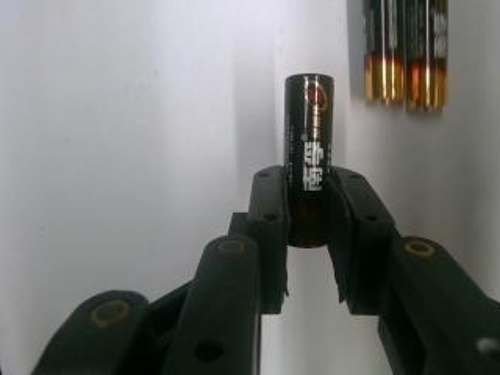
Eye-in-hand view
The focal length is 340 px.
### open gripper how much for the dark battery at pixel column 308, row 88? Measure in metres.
0.012

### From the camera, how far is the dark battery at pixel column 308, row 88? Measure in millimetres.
84

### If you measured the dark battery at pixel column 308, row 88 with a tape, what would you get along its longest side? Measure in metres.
0.046

